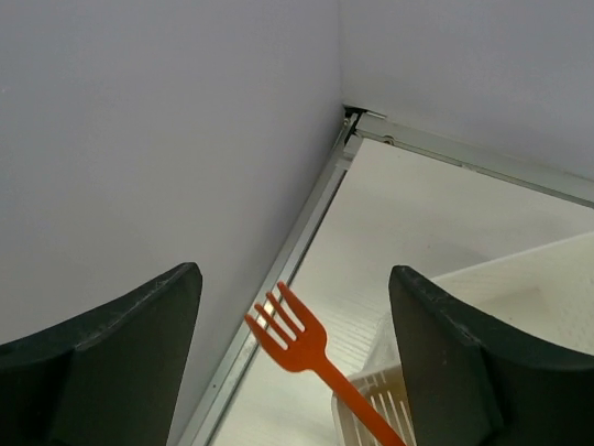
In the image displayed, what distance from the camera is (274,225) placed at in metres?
0.365

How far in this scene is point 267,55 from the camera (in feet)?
0.852

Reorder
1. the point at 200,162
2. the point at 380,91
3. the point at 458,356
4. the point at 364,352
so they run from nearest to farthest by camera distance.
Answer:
the point at 458,356, the point at 200,162, the point at 364,352, the point at 380,91

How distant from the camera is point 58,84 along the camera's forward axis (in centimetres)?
14.4

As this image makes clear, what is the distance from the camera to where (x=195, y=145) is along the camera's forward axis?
22.6 cm

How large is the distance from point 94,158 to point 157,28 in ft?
0.191

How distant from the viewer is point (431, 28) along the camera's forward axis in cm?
30.7

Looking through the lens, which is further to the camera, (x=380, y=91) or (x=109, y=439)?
(x=380, y=91)

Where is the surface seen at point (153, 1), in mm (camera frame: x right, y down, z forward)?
(-56, -86, 167)

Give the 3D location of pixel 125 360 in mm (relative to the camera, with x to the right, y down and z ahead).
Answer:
(-37, 30, 94)

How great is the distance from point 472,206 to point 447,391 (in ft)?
0.947

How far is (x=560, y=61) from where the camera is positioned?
282mm

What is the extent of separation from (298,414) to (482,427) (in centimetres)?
25.5

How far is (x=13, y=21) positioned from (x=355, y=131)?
12.69 inches

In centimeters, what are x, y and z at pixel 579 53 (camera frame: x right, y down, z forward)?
(18.4, -11.0, 27.2)

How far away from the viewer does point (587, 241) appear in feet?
0.741

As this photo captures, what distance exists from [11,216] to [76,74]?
53 millimetres

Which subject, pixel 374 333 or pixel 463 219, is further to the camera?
pixel 463 219

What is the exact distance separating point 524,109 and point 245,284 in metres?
0.261

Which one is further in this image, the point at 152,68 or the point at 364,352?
the point at 364,352

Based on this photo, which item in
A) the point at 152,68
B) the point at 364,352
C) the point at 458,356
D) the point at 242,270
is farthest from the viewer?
the point at 242,270

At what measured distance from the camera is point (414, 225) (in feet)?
1.150

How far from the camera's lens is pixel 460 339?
83 mm
